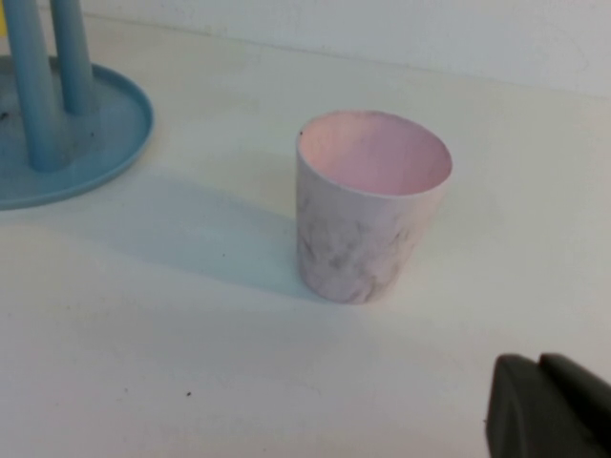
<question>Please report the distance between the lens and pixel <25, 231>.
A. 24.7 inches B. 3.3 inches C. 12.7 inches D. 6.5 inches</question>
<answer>C</answer>
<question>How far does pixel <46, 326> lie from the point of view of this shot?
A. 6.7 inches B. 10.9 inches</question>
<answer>B</answer>
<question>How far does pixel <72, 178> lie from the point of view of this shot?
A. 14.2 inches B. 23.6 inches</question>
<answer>A</answer>
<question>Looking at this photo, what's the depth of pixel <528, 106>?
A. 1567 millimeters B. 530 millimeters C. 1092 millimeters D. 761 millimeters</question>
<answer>B</answer>
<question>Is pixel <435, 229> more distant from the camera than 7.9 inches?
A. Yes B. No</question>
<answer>A</answer>
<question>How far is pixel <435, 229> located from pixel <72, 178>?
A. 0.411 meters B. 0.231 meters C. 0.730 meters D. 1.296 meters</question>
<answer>B</answer>
